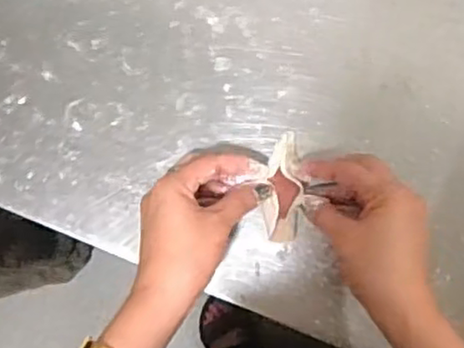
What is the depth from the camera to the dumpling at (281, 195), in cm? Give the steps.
Opposite edges: (292, 133), (276, 243)
Actual size across the line of sight ≈ 8.1 cm
Size in the image = √((292 − 276)² + (243 − 133)²) = 111 px
Focal length ≈ 670 px
Depth = focal length × actual size / size in the image = 670 × 8.1 / 111 = 48.9 cm
